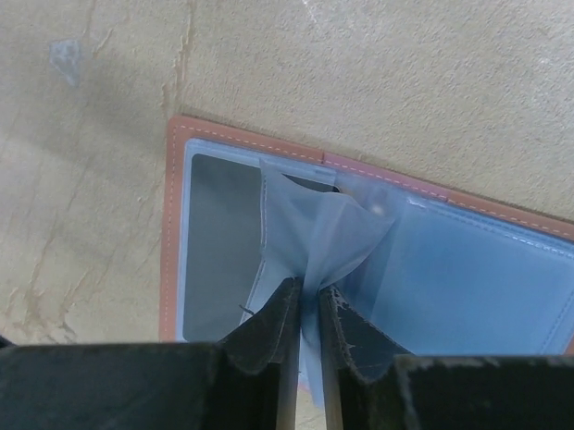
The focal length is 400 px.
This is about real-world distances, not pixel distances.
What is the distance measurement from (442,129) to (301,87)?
0.047 meters

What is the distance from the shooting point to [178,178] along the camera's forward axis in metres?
0.162

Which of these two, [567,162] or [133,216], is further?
[133,216]

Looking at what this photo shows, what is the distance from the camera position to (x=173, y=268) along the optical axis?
0.179 meters

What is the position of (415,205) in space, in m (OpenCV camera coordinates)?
(0.041, -0.003, 0.126)

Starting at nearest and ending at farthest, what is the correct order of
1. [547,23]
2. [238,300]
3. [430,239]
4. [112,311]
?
[547,23], [430,239], [238,300], [112,311]

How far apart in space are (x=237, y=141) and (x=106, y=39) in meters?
0.062

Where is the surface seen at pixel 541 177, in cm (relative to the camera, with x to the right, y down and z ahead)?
(7.5, -1.1, 11.3)

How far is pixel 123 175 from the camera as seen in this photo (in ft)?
0.566

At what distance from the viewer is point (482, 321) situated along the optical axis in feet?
0.418

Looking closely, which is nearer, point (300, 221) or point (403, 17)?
point (403, 17)

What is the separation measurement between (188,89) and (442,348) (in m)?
0.129

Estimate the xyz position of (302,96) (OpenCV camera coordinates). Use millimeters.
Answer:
(5, -39, 132)

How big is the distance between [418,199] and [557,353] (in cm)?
6.7

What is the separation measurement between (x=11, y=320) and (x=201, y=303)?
0.147 meters

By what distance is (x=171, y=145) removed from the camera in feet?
0.520

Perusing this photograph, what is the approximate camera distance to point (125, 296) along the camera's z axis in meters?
0.199

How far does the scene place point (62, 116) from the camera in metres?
0.175

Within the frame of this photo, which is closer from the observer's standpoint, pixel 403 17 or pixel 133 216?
pixel 403 17

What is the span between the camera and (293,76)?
0.131 metres

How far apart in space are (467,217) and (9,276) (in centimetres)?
23.6

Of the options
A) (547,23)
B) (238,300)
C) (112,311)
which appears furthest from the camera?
(112,311)

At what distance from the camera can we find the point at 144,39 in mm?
147
